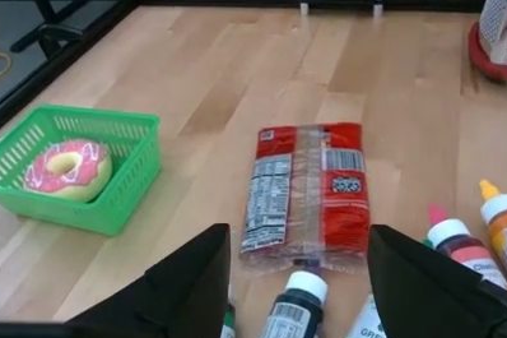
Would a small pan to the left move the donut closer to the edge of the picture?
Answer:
no
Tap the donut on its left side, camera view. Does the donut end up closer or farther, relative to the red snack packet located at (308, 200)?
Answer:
closer
